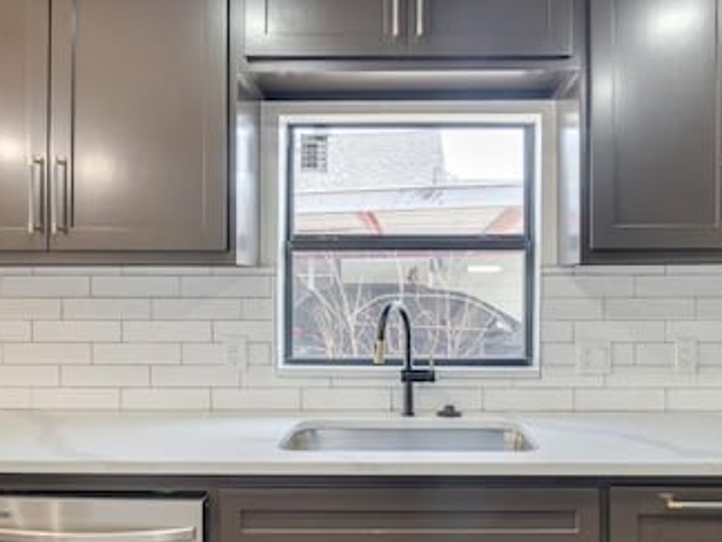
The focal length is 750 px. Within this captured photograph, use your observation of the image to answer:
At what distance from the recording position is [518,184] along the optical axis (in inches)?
102

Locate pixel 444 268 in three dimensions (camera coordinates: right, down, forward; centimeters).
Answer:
(29, -1, 262)

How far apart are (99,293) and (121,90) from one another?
720mm

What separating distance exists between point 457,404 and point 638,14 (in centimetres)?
132

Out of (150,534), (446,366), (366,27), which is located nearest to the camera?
(150,534)

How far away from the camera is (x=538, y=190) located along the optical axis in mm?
2513

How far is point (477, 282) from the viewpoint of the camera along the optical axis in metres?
2.60

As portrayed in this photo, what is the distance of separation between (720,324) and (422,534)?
4.25 feet

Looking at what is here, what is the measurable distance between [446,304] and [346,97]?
0.79 m

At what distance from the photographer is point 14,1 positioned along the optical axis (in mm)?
2178

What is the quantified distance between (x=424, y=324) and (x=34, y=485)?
131 centimetres

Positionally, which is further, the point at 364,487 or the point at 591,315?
the point at 591,315

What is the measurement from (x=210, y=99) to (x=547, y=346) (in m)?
1.32

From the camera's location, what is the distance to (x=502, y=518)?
1.81 meters

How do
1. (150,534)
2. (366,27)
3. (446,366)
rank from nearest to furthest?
(150,534)
(366,27)
(446,366)

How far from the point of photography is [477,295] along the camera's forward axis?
8.51 feet

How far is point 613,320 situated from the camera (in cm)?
246

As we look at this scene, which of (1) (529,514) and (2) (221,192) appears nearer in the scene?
(1) (529,514)

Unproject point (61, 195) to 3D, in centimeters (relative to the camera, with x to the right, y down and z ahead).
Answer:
(-86, -22, 218)

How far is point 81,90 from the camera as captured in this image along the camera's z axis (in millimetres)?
2168

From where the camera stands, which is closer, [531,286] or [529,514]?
[529,514]

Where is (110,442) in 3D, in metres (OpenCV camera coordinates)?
(-0.67, 0.46, 2.02)

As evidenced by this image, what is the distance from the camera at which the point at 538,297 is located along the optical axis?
250 cm
